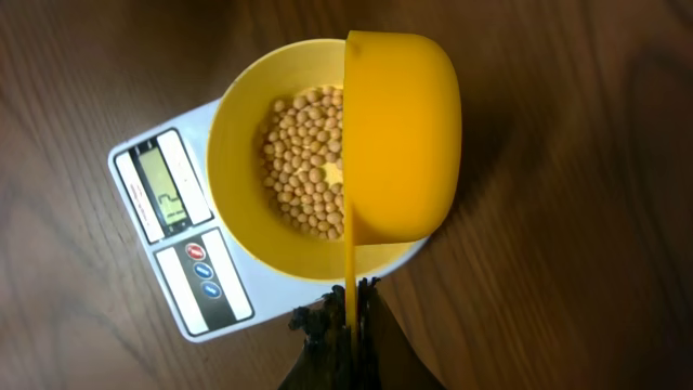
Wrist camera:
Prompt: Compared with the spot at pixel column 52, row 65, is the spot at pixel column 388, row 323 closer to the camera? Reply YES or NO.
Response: YES.

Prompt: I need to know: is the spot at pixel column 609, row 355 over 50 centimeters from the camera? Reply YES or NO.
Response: NO.

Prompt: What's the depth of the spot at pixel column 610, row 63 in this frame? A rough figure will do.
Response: Roughly 24 centimeters.

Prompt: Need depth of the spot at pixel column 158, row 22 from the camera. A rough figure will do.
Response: Roughly 25 centimeters.

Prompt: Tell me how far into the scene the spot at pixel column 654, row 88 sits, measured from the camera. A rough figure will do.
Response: Roughly 24 centimeters.

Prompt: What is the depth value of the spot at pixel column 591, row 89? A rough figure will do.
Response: Roughly 24 centimeters.

